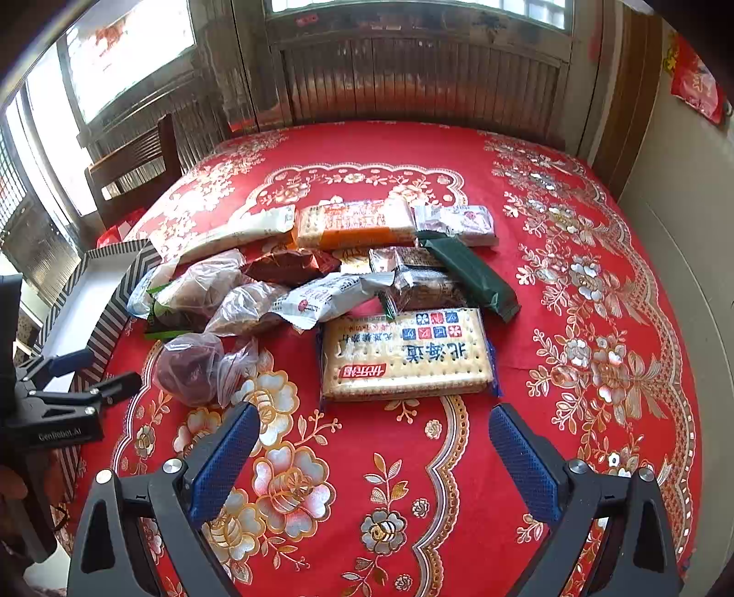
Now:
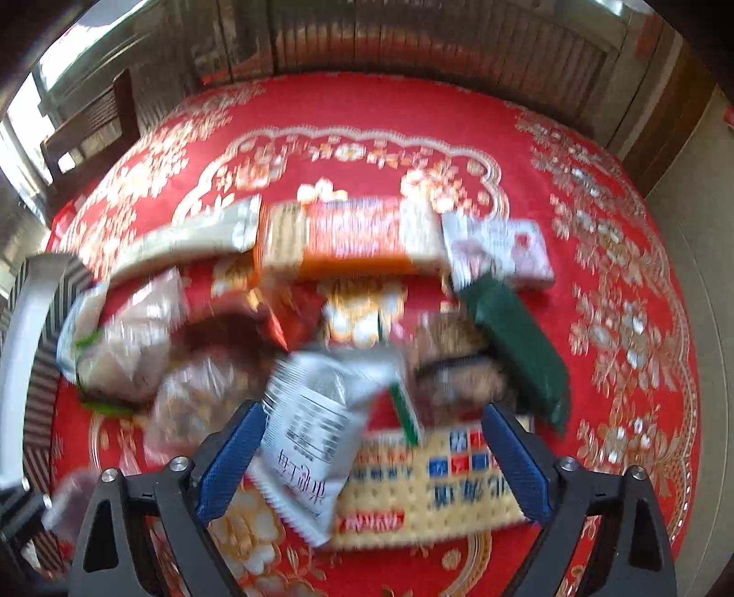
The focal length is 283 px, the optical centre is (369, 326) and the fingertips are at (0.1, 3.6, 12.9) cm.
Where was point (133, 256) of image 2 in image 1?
[201, 241]
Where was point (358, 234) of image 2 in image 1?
[358, 218]
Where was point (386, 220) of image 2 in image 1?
[377, 211]
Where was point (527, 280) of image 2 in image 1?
[473, 236]
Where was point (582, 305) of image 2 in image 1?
[529, 256]
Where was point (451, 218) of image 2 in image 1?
[420, 208]
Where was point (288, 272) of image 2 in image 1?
[313, 241]
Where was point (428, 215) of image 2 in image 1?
[404, 207]
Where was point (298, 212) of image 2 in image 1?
[320, 209]
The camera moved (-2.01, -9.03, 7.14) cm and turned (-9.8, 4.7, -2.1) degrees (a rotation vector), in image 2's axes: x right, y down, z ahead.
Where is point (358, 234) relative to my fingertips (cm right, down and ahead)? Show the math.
In image 1: (358, 218)
Lens distortion: too large to triangulate
Estimated depth ≈ 15.9 cm
Right of the camera = (x - centre x) * depth / focal length = (358 - 369) * 15.9 / 283 = -0.6 cm
Down from the camera = (y - centre y) * depth / focal length = (234 - 326) * 15.9 / 283 = -5.2 cm
From the fingertips = (right, down, depth) - fingertips = (-0.6, -5.2, 15.9) - (0.1, 3.6, 12.9) = (-0.7, -8.8, 3.0) cm
If I closed now, would that point be between the fingertips? no
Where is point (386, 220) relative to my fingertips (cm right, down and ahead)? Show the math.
In image 1: (377, 211)
Lens distortion: too large to triangulate
Estimated depth ≈ 16.4 cm
Right of the camera ≈ 1.1 cm
Down from the camera ≈ -6.4 cm
From the fingertips = (right, down, depth) - fingertips = (1.1, -6.4, 16.4) - (0.1, 3.6, 12.9) = (1.0, -10.0, 3.5) cm
If I closed now, would that point be between the fingertips? no
